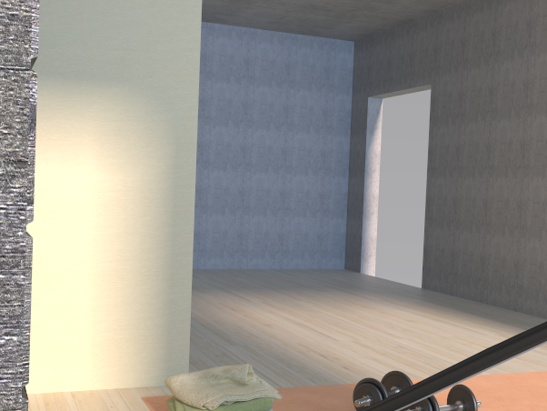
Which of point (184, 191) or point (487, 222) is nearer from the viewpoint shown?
point (184, 191)

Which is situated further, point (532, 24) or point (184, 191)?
point (532, 24)

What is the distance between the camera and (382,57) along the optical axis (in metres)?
9.03

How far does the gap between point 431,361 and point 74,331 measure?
1969 millimetres

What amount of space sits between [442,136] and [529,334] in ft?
19.1

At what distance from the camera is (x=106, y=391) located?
364cm

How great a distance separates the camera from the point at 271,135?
31.0ft

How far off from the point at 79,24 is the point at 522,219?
422 cm

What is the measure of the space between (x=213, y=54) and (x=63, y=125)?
5.79 meters

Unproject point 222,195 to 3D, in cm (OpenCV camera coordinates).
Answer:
(-58, -11, 929)

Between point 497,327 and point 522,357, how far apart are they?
42.6 inches

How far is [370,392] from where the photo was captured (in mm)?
3195

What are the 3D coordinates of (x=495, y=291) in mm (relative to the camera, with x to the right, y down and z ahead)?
(1926, 745, 6840)

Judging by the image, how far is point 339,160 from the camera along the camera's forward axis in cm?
976

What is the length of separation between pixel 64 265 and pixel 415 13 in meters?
5.50

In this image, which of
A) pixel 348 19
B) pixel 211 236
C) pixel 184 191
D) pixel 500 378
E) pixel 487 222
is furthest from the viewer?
pixel 211 236

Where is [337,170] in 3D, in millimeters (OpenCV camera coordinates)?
(779, -424, 9757)

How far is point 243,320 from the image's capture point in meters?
5.70

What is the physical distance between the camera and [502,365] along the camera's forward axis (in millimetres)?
4383

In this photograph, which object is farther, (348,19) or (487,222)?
(348,19)

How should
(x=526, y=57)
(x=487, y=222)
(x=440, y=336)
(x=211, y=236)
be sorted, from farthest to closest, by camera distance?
(x=211, y=236), (x=487, y=222), (x=526, y=57), (x=440, y=336)

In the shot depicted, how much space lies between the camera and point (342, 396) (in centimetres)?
362

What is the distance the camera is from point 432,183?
7.92 m
